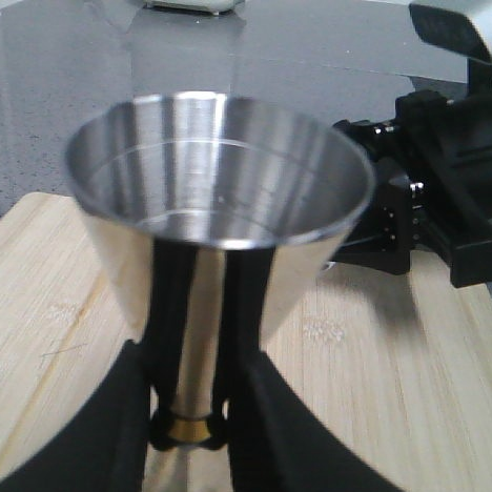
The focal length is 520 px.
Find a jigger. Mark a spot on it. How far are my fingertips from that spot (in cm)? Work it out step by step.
Where the fingertips would meet: at (192, 378), depth ≈ 11.6 cm
Jigger: at (218, 199), depth ≈ 11.2 cm
Ahead = object depth - fingertip depth = 11.2 - 11.6 = -0.4 cm
Right of the fingertips ≈ 0.6 cm
Down from the fingertips ≈ -4.0 cm
Distance = √(ahead² + right² + down²) = √((-0.4)² + 0.6² + (-4.0)²) = 4.1 cm
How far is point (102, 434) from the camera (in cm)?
7.6
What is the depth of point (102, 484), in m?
0.065
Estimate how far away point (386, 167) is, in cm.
23.8
